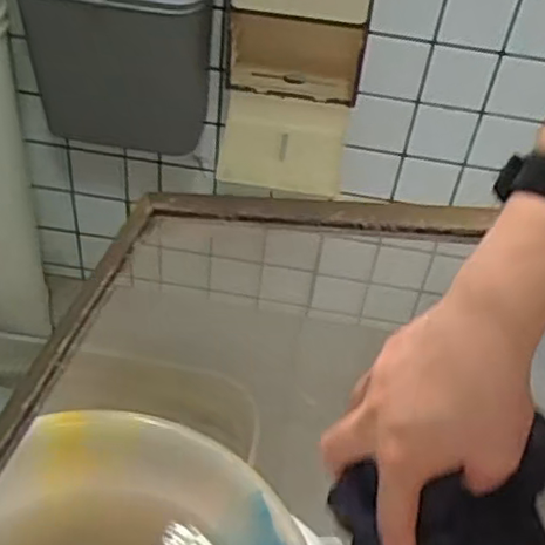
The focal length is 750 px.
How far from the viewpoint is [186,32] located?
0.936 m

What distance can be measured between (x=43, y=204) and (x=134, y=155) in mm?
219

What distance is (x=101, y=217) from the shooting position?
4.354 feet

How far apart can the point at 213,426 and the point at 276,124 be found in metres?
0.477

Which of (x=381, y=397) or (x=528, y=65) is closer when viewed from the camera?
(x=381, y=397)

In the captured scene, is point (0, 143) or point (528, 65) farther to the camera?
point (0, 143)

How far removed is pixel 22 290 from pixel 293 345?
20.27 inches

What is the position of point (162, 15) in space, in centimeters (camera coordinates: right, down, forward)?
(-13.3, -30.9, 89.2)

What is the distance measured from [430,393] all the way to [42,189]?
3.502 feet

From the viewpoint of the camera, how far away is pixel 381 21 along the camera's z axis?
997mm

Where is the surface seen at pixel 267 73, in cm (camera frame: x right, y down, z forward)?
(-0.7, -27.9, 103.9)

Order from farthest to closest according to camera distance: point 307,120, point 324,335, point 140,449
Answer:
1. point 324,335
2. point 307,120
3. point 140,449

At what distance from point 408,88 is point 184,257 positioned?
0.514 meters

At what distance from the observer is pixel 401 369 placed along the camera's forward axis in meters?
0.352

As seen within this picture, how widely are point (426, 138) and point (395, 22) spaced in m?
0.197

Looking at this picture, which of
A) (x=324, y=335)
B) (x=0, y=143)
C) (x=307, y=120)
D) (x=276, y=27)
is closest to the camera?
(x=276, y=27)

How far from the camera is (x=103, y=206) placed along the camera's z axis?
1.308 meters

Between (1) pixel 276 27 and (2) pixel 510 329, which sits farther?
(1) pixel 276 27

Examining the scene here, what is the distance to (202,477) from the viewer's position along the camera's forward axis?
659mm

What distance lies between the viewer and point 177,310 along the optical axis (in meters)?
1.441

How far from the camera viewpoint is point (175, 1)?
2.878 feet

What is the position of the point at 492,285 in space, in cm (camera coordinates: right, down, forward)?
(9.5, 0.6, 32.2)

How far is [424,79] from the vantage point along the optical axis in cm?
106.2
